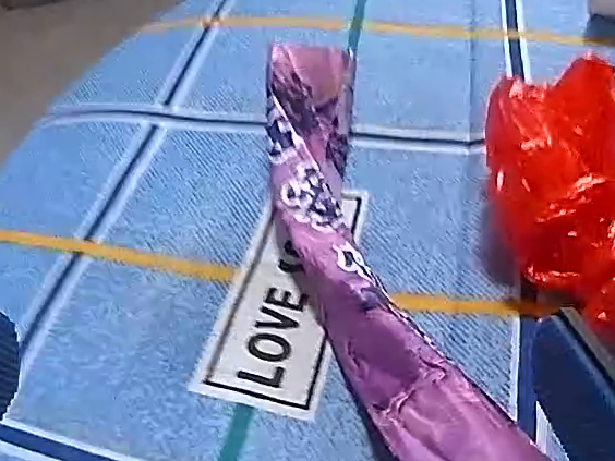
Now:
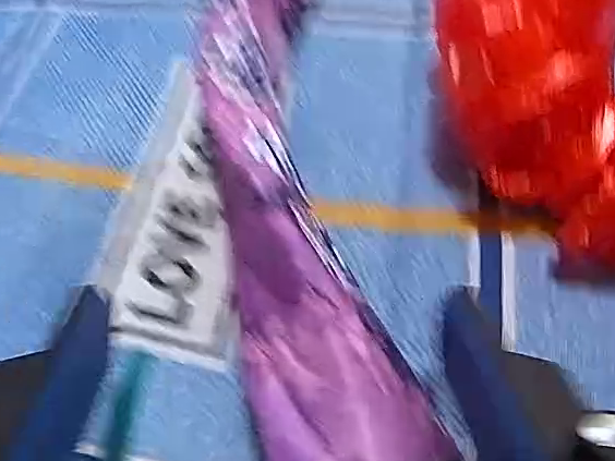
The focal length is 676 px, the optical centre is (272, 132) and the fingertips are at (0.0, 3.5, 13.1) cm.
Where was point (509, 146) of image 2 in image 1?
[544, 245]
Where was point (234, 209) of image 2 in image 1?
[326, 294]
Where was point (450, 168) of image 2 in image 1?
[497, 263]
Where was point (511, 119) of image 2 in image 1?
[545, 223]
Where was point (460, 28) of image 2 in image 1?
[503, 149]
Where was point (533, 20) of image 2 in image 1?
[561, 143]
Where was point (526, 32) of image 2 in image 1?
[555, 152]
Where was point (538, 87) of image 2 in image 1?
[565, 197]
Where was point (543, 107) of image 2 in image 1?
[570, 213]
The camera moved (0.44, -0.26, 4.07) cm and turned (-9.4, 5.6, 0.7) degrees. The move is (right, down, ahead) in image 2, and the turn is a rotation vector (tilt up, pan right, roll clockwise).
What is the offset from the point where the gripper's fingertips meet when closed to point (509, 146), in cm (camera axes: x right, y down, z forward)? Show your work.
Match in image 1: (544, 245)
Lens distortion: too large to triangulate
Depth ≈ 14.6 cm
Right of the camera ≈ 5.4 cm
Down from the camera ≈ 0.3 cm
Offset = (right, down, depth) − fingertips = (5.4, 0.3, 14.6) − (0.0, 3.5, 13.1) = (5.4, -3.2, 1.5) cm
Would closing now pinch that exact spot? no
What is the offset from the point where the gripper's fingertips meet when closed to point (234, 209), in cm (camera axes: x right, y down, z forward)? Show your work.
Match in image 1: (326, 294)
Lens distortion: too large to triangulate
Depth ≈ 15.7 cm
Right of the camera = (x − centre x) × depth ÷ focal length = (234 − 272) × 15.7 ÷ 676 = -0.9 cm
Down from the camera = (y − centre y) × depth ÷ focal length = (209 − 132) × 15.7 ÷ 676 = 1.8 cm
Offset = (right, down, depth) − fingertips = (-0.9, 1.8, 15.7) − (0.0, 3.5, 13.1) = (-0.9, -1.7, 2.6) cm
Would closing now pinch that exact spot? no
